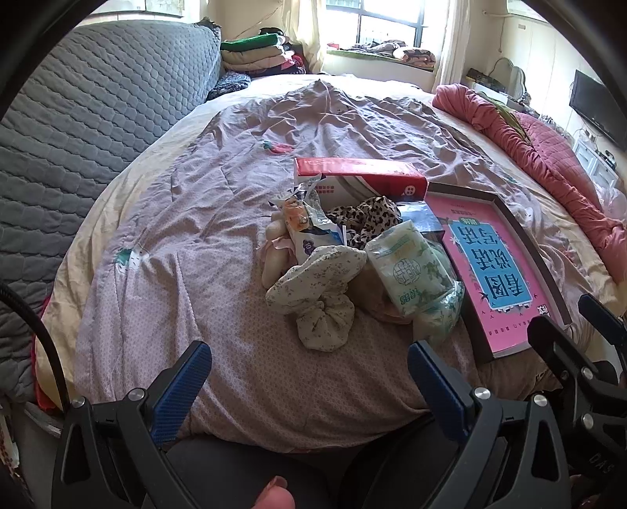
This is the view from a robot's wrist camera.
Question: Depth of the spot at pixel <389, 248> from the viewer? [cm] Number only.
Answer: 21.1

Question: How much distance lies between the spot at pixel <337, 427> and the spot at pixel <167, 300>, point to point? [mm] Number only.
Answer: 230

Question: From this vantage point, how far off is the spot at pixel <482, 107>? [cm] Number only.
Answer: 69.3

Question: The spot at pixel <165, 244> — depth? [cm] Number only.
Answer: 30.0

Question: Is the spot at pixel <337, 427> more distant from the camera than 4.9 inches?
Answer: Yes.

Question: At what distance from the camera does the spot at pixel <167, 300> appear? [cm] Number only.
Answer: 24.7

